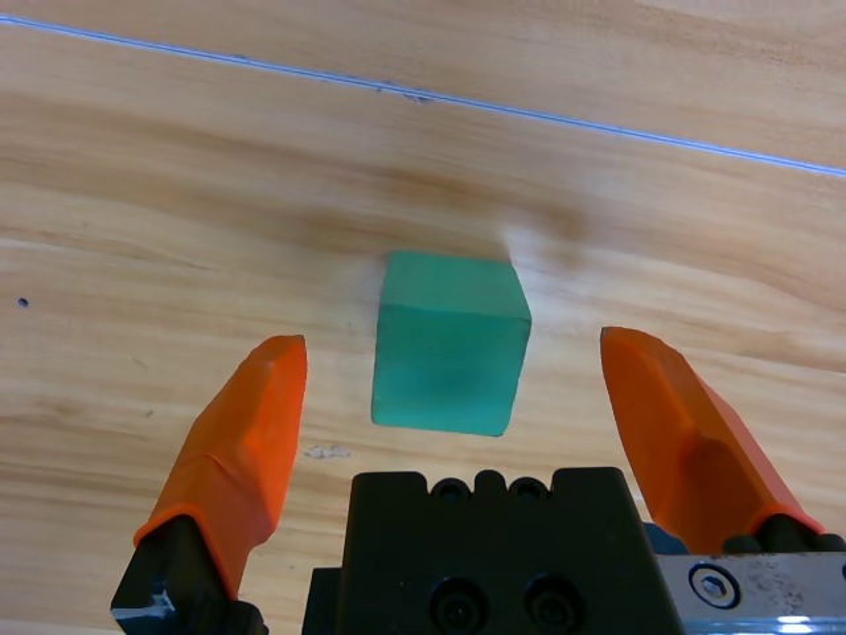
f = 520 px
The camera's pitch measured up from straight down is 28°.
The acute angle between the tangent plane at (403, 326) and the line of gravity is 83°.
